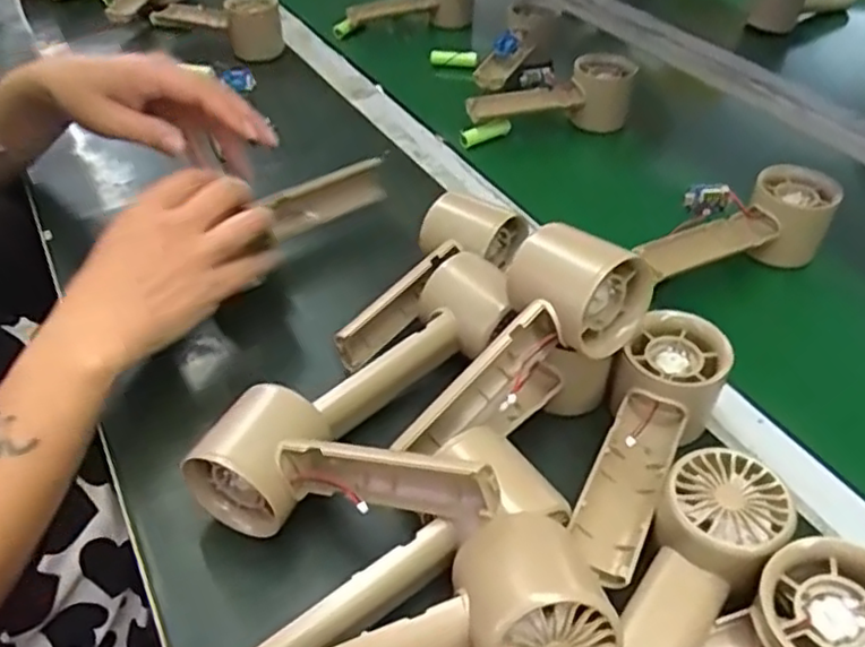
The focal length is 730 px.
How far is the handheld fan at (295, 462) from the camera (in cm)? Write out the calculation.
Edge pixels: (210, 429), (465, 534)
True size ≈ 13.3 cm
Size in the image = √((465 - 210)² + (534 - 429)²) = 276 px
Depth = focal length · true size / size in the image = 730 · 13.3 / 276 = 35.2 cm
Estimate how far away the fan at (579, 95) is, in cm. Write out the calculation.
Edge pixels: (466, 100), (628, 111)
True size ≈ 15.1 cm
Size in the image = √((628 - 466)² + (111 - 100)²) = 162 px
Depth = focal length · true size / size in the image = 730 · 15.1 / 162 = 68.0 cm
